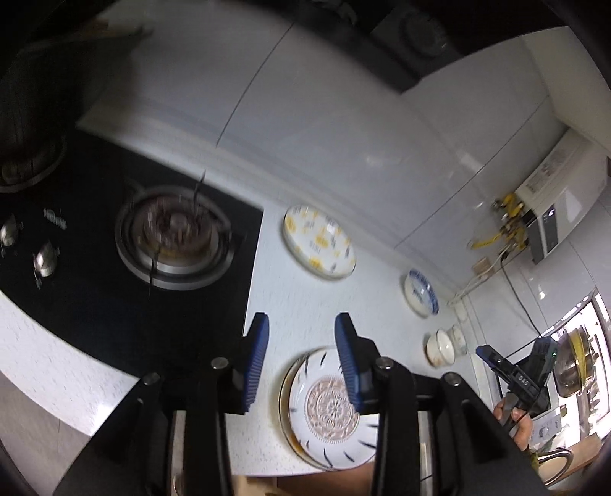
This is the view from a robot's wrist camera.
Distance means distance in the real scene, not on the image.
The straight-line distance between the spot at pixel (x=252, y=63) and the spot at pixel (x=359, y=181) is 0.357 m.
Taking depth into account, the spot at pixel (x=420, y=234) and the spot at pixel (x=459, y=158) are 0.262 m apart.
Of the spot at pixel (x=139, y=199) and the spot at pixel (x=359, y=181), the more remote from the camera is the spot at pixel (x=359, y=181).
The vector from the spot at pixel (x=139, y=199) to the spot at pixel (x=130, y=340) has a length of 0.235 m.
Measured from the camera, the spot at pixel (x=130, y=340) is 0.212 m away.
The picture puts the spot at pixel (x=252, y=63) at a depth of 0.322 m.
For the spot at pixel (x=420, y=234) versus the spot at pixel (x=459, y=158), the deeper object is the spot at pixel (x=420, y=234).
